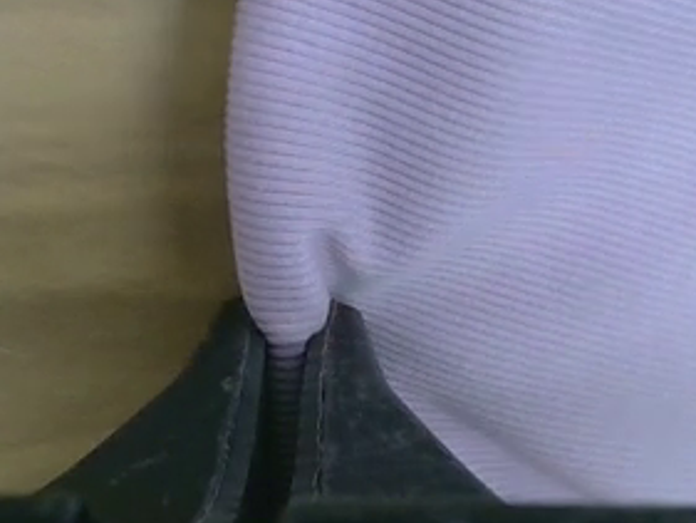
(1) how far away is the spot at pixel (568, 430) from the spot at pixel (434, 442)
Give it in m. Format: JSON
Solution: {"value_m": 0.080}
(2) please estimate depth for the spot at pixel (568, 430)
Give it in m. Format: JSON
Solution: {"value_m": 0.165}
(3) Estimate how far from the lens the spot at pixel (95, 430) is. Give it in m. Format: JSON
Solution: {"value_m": 0.153}
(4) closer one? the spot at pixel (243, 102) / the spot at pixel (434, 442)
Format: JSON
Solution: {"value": "spot at pixel (434, 442)"}
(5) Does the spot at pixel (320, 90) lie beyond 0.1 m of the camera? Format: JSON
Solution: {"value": true}
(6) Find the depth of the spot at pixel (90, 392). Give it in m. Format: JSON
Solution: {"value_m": 0.151}
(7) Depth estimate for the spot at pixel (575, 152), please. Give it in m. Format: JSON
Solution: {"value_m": 0.146}
